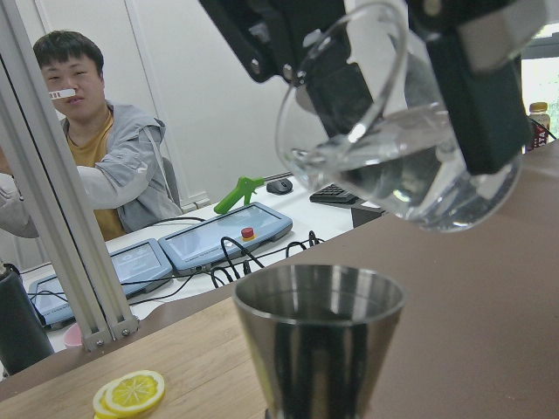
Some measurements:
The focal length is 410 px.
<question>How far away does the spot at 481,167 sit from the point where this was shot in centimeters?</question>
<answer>12.2</answer>
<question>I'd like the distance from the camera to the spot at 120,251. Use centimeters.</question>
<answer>100.8</answer>
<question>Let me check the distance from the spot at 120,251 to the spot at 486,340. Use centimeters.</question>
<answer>84.9</answer>
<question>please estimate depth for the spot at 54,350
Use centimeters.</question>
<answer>72.2</answer>
